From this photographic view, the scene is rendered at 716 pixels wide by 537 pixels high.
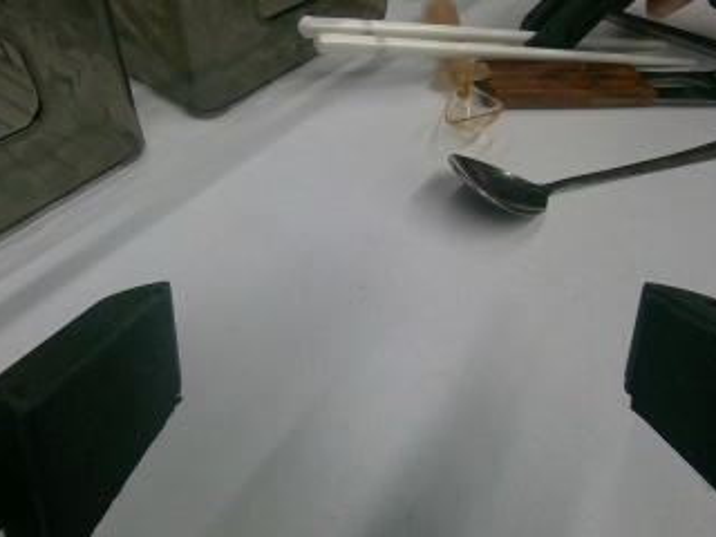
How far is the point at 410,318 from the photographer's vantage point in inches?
6.35

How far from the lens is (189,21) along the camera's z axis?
186 mm

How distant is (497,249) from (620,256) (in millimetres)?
51

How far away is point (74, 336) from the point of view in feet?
0.234

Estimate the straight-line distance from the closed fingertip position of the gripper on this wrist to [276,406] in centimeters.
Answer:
5.2

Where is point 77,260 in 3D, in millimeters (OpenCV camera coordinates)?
(-93, -3, 161)

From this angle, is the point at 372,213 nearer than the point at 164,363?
No

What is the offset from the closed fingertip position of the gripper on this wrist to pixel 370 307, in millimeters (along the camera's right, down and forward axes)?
(-6, 5, 49)

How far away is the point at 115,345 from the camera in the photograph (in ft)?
0.235

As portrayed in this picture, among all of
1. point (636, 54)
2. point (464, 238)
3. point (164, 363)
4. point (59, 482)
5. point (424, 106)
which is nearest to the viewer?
point (59, 482)

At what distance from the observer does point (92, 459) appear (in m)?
0.067

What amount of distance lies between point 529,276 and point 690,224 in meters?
0.087

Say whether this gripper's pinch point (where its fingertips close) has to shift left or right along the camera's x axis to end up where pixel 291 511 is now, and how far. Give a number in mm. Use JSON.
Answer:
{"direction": "left", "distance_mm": 26}

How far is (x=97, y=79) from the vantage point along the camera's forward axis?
16.2 centimetres

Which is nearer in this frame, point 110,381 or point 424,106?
point 110,381

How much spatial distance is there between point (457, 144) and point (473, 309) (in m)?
0.091

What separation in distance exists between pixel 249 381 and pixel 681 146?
0.239 m

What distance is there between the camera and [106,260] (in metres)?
0.162

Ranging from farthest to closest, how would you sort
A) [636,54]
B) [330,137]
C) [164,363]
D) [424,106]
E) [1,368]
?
[636,54], [424,106], [330,137], [1,368], [164,363]

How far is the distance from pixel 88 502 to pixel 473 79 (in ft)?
0.779

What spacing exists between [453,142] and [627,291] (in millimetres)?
98

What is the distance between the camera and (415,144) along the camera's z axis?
22.0 centimetres

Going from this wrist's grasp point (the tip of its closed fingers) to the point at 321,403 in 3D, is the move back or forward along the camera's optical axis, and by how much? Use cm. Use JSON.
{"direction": "forward", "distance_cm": 2.6}

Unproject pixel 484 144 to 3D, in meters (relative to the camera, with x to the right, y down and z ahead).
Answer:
(0.059, -0.058, 0.225)

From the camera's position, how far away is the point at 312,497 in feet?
0.408

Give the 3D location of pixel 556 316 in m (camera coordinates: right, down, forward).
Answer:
(0.069, 0.017, 0.169)
